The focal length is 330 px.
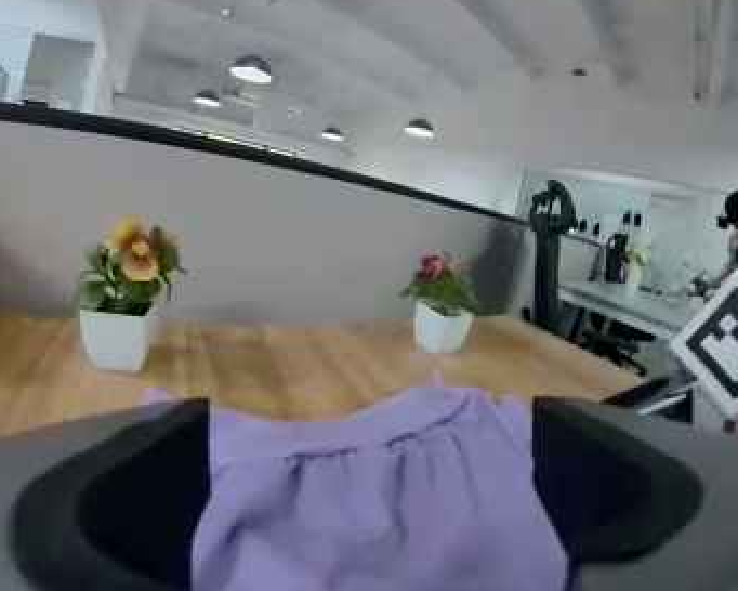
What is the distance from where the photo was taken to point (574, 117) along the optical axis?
4.020 meters

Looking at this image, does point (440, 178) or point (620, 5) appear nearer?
point (620, 5)

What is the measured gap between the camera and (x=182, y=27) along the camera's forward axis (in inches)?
139.09

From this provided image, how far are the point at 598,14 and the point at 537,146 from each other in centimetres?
237.2

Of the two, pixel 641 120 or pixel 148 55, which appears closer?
pixel 641 120

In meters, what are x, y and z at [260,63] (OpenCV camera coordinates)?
(-1.286, -2.638, 3.072)

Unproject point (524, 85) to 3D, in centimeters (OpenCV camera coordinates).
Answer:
(264.6, -347.3, 441.4)

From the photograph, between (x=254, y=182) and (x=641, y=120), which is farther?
(x=641, y=120)

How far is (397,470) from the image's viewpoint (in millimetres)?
252

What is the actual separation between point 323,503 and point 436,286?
349 millimetres

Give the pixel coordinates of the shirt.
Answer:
[375, 563]

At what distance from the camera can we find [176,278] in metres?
0.457

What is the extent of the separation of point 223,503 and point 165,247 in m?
0.241

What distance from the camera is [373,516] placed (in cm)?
19.6

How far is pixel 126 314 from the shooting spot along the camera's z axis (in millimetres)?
270

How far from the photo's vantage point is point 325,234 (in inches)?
24.01

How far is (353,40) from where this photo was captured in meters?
4.017

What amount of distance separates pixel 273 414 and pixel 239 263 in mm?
299
